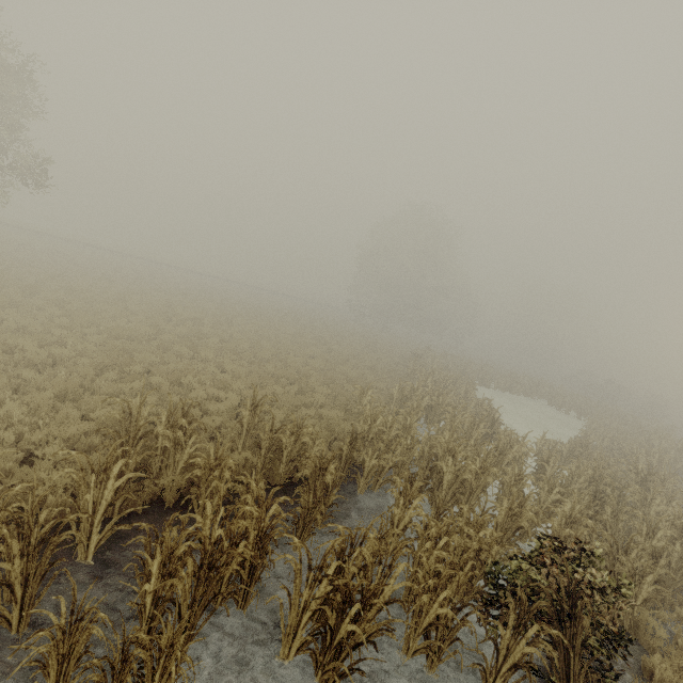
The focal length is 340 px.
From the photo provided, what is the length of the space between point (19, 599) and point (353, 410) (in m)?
9.96

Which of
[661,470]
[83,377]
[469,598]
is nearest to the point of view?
[469,598]

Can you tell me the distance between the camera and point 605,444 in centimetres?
1994

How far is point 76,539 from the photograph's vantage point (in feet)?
16.0

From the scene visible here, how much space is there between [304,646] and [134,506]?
3741 millimetres

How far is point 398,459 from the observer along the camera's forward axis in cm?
880

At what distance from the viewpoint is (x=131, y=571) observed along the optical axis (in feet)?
16.7

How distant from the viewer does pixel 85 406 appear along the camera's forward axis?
824cm

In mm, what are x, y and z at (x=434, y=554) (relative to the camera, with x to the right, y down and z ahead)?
(1563, 3563, 5715)

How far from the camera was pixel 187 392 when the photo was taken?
10883 mm

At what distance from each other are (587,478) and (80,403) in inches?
586

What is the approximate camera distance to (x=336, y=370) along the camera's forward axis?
1869cm

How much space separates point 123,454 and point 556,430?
2867 centimetres

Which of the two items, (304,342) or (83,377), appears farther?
(304,342)

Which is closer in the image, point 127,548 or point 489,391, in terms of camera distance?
point 127,548

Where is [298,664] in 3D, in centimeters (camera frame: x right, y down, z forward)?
(-58, 436, 461)

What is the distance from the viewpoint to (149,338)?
1532cm

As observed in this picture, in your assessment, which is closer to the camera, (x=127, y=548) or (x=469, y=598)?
(x=127, y=548)

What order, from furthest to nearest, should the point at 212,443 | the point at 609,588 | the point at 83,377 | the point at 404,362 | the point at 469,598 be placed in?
the point at 404,362 → the point at 83,377 → the point at 212,443 → the point at 469,598 → the point at 609,588
